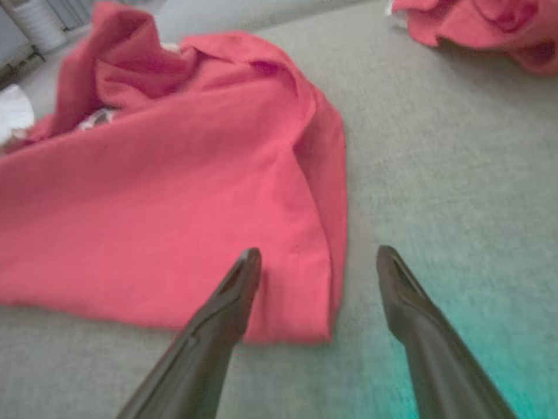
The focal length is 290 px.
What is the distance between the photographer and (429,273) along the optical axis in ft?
0.315

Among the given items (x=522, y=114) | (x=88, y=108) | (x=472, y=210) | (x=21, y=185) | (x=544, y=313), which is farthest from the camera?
(x=88, y=108)

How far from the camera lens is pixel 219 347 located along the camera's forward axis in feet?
0.232

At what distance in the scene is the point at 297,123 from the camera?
0.486 feet

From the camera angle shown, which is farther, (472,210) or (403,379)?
(472,210)

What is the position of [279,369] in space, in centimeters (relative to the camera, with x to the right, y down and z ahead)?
(0.0, 5.5, 9.4)

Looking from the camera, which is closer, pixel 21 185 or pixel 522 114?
pixel 522 114

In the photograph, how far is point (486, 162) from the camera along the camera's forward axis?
11.5 cm

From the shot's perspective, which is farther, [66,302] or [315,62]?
[315,62]

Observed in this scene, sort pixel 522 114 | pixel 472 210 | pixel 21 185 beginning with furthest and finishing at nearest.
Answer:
pixel 21 185
pixel 522 114
pixel 472 210

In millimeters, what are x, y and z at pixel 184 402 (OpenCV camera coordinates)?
(-20, 40, 58)

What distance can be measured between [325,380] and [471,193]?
91 millimetres

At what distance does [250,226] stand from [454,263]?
0.083 meters

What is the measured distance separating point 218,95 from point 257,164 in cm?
4.3

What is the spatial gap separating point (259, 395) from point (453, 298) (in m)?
0.073

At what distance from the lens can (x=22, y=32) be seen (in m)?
2.403

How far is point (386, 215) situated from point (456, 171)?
37 millimetres

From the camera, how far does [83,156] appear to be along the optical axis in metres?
0.159

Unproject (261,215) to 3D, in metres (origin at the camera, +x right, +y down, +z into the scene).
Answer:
(-0.007, 0.003, 0.129)

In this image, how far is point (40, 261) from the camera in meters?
0.149

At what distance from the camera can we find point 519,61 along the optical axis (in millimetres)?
143

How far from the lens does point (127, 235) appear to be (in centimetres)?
14.5

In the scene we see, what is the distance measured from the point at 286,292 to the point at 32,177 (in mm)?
150
